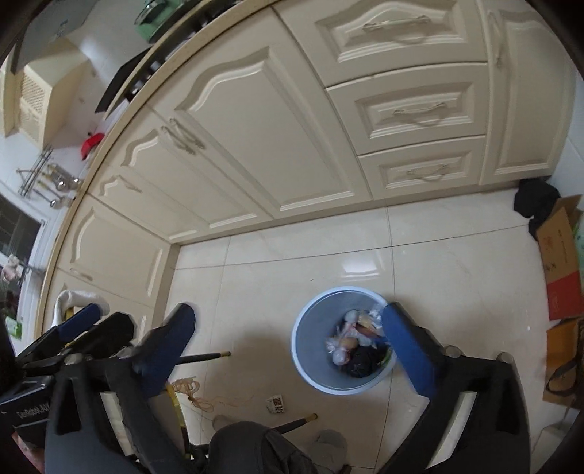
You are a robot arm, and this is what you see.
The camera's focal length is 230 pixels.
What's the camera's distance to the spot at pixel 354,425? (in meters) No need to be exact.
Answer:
0.54 meters.
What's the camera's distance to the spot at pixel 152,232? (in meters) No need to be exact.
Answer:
1.28 meters.
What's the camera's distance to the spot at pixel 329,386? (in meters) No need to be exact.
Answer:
0.44 meters.
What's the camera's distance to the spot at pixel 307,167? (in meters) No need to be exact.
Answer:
0.69 meters.
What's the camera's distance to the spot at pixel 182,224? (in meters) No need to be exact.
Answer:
1.15 meters.
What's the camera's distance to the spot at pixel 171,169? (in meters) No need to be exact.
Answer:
0.73 meters.
